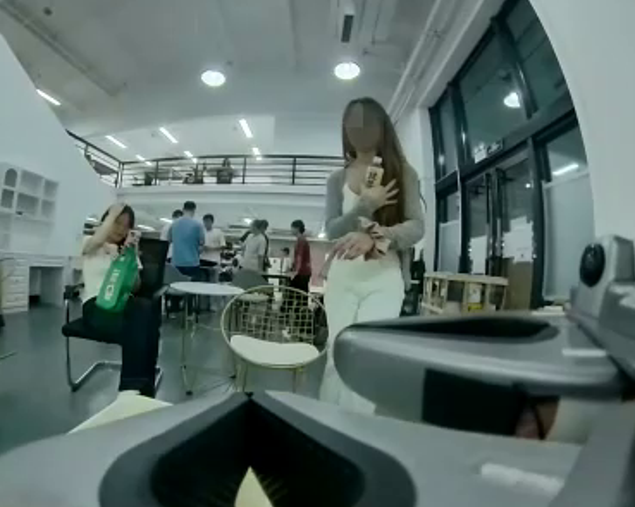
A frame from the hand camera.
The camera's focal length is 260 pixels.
<question>Point <116, 90> from point <276, 81>, distance? (Unit: metres)</question>
<answer>4.1 metres</answer>
<question>Range to point <81, 291>? (Unit: metres)</question>
<answer>1.1 metres</answer>
<question>Give an estimate of the distance between point <406, 48> and point <100, 317>. (Unit: metres)</question>
<answer>6.0 metres</answer>
<question>the depth at point <341, 83>? (Unit: metres)</question>
<answer>5.4 metres</answer>
